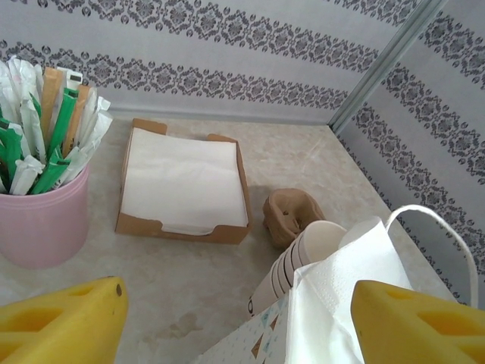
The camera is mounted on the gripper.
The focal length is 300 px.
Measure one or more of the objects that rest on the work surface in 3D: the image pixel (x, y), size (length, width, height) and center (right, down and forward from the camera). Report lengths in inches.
- cardboard napkin box: [126, 224], [8.9, 7.9, 2.0], [-4.2, 0.0, 20.7] in

